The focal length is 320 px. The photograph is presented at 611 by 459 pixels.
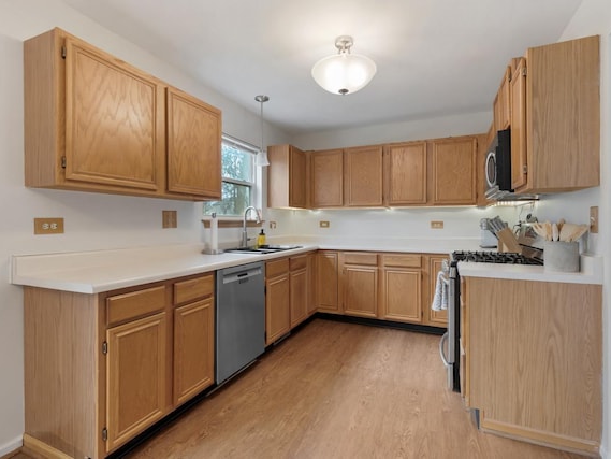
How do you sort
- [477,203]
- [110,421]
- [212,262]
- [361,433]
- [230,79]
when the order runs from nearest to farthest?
1. [110,421]
2. [361,433]
3. [212,262]
4. [230,79]
5. [477,203]

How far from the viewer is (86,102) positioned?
1663 mm

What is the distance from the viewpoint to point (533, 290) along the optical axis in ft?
5.54

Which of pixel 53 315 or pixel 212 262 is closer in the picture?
pixel 53 315

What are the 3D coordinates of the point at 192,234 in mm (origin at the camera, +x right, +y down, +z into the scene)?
(-983, 46, 2796)

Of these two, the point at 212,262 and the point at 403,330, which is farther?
the point at 403,330

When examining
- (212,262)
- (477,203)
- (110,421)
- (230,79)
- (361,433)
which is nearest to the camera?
(110,421)

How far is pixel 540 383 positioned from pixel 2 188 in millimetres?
2914

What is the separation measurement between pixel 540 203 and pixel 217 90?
3.05m

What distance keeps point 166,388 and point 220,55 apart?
2274mm

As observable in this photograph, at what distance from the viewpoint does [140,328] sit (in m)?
1.62

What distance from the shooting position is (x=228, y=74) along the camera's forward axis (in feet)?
8.90

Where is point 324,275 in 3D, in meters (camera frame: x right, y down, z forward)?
(0.23, 0.55, 3.81)

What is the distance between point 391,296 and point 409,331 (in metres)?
0.42

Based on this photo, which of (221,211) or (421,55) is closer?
(421,55)

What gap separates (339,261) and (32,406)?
2808mm

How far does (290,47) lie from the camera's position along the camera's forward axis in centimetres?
228

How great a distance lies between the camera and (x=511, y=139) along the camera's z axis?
6.42ft

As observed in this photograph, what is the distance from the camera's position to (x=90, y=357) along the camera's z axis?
142 centimetres

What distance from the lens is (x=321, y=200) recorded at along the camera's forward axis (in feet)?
13.7

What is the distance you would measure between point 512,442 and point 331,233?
3013 mm

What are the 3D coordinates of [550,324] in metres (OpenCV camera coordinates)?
(1.27, 0.49, 1.66)

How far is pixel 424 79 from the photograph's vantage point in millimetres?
2787
